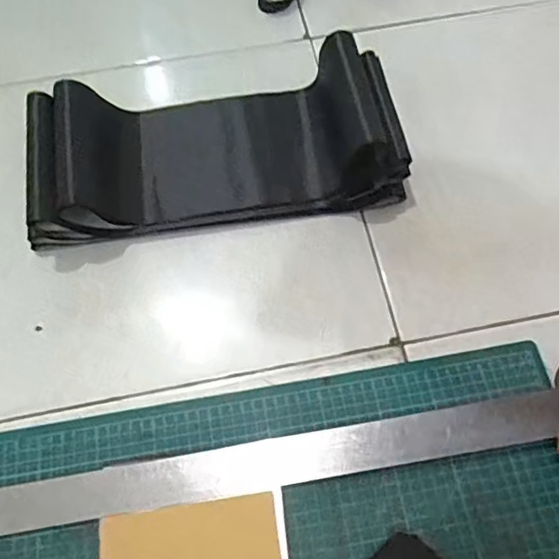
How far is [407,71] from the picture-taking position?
654 mm

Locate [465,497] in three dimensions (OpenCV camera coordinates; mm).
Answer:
(157, 183, 461)

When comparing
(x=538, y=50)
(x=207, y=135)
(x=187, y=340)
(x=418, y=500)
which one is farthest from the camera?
(x=538, y=50)

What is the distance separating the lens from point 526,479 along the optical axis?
0.465 m

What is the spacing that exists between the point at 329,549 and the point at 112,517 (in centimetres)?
18.0

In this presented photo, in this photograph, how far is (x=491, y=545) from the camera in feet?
1.469

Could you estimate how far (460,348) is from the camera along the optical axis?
0.514m

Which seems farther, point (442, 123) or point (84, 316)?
point (442, 123)

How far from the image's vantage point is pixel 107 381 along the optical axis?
50.8 cm

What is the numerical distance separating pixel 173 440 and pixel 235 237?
0.203 metres

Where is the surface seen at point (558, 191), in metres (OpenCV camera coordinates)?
(0.299, -0.094, 0.587)

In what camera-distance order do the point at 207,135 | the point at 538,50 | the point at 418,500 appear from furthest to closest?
the point at 538,50 > the point at 207,135 > the point at 418,500

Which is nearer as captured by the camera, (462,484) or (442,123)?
(462,484)

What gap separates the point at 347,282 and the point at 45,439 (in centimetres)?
31.5

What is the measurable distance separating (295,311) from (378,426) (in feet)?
0.441

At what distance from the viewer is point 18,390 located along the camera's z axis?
19.88 inches

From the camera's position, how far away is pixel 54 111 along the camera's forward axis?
20.99 inches

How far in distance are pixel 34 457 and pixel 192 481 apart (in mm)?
145

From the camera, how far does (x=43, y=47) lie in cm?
78.4

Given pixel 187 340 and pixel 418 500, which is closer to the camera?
pixel 418 500

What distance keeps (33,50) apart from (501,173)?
655 mm

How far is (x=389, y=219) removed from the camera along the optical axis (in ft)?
1.868

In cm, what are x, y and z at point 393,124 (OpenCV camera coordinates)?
(11.1, -15.2, 53.5)
